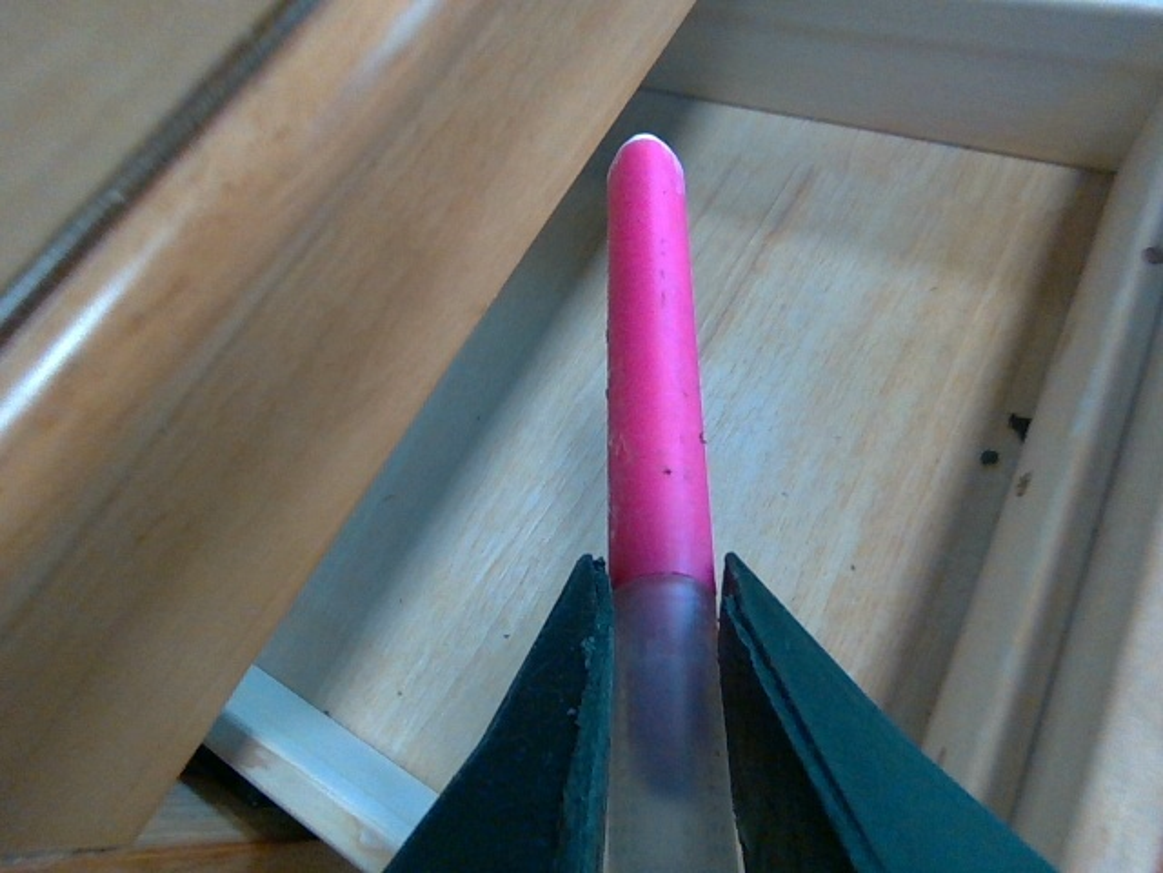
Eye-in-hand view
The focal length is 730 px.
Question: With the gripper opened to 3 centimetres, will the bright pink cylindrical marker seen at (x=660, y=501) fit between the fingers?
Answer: yes

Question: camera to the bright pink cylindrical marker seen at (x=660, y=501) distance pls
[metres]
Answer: 0.107 metres

